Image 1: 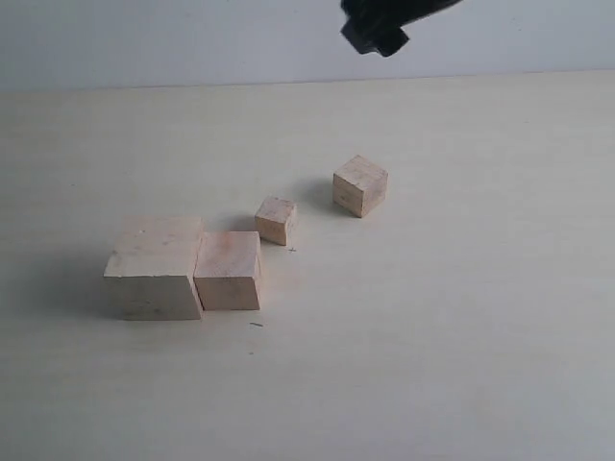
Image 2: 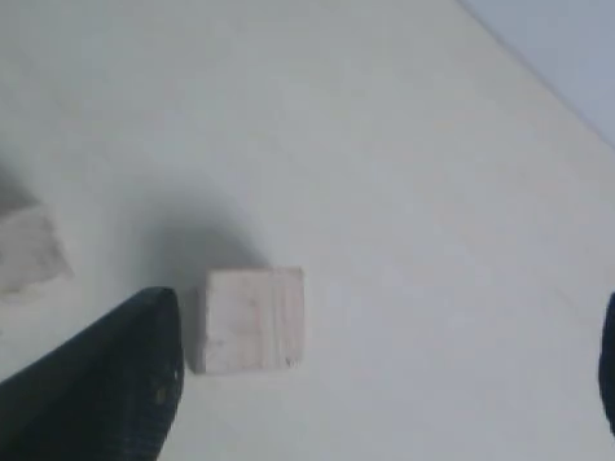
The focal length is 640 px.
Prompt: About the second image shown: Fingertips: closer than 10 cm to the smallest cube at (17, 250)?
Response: no

